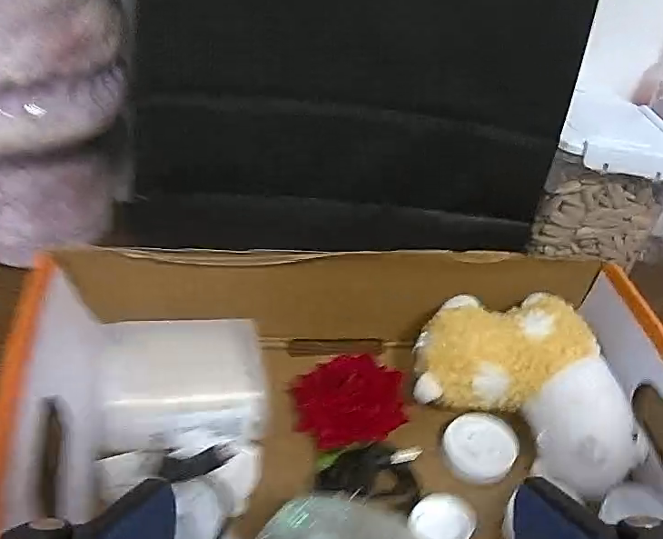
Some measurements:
**Question:** Between pixel (392, 219) and pixel (231, 254), which is further from where the shot was taken?
**Answer:** Pixel (392, 219).

**Question:** Less than 70 centimetres from the camera: is that where pixel (367, 290) is? Return a boolean.
**Answer:** True

**Question:** Need depth of pixel (411, 501) from the camera. Measure in centimeters.
**Answer:** 30.9 centimetres.

**Question:** How far back from the lens is pixel (392, 276)? Measure in centimeters.
**Answer:** 37.1 centimetres.

**Question:** Camera distance of pixel (40, 43)? Measure in centimeters.
**Answer:** 33.2 centimetres.

**Question:** Compute the depth of pixel (310, 324) in camera coordinates. Measure in centimeters.
**Answer:** 37.5 centimetres.

**Question:** Measure the straight-line distance from pixel (367, 290) to pixel (411, 501). Measure in centimeters.
**Answer:** 11.8 centimetres.

